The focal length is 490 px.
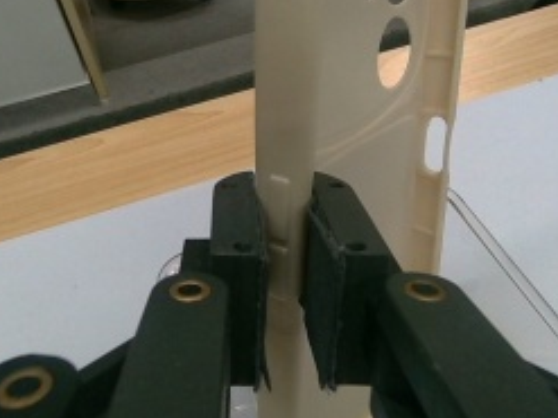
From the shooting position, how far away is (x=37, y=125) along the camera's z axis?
1.258 metres

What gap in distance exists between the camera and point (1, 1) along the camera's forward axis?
1.060m

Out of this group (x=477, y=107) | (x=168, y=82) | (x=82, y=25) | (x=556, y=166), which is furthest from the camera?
(x=168, y=82)

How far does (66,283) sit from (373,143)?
177 mm

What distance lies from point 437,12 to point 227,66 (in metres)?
1.377

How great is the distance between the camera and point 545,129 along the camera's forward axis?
28.8cm

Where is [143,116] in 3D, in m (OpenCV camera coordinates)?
(-0.375, -0.255, 1.308)

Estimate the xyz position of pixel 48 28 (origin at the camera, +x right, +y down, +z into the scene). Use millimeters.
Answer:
(-576, -452, 1149)

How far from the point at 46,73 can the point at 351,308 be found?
137.4cm

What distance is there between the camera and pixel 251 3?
1647 mm

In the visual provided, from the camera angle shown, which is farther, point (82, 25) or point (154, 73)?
point (154, 73)

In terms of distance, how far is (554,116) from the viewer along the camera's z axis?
0.968ft

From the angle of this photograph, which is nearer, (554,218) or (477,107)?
(554,218)

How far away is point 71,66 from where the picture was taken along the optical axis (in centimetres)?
125.0

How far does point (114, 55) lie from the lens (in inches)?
59.59

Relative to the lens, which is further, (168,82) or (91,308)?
(168,82)

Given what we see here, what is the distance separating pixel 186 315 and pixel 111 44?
1.691 metres

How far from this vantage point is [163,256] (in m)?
0.244

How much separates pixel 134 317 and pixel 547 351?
173 millimetres

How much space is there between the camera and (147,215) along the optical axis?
261 mm

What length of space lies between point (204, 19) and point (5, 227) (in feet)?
4.835

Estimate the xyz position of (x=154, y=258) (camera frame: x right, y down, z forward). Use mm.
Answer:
(-63, 25, 243)

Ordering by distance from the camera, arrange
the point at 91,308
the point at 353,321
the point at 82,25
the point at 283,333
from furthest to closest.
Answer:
the point at 82,25 > the point at 91,308 > the point at 283,333 > the point at 353,321
